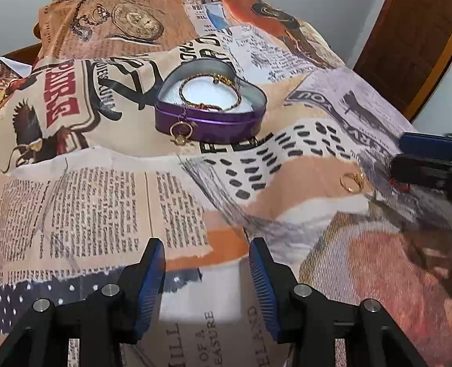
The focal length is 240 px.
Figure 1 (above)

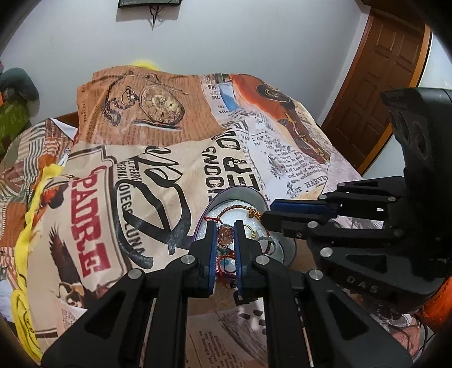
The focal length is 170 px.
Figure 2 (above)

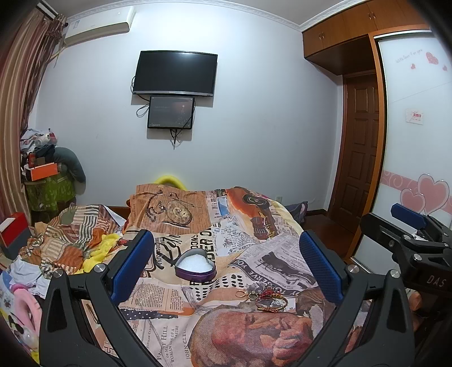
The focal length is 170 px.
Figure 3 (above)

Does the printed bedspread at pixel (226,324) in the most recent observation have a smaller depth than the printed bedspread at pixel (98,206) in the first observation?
no
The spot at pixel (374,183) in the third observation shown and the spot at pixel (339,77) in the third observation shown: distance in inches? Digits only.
69.0
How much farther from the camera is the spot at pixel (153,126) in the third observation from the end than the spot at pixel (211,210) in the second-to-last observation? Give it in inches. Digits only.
1.7
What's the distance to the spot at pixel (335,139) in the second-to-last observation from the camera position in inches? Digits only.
69.6
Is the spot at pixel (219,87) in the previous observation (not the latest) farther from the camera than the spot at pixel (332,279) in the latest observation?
yes
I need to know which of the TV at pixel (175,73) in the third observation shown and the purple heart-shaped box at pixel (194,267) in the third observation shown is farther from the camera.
TV
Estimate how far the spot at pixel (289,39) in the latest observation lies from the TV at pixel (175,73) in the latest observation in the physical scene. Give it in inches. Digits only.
57.2
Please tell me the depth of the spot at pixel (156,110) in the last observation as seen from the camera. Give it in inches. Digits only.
51.6
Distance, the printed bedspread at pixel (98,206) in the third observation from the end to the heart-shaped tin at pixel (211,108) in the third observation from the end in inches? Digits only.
5.0
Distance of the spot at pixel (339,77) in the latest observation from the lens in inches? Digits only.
67.8
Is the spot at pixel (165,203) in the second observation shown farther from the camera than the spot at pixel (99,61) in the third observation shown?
no
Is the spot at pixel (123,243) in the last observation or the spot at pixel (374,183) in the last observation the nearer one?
spot at pixel (123,243) in the last observation
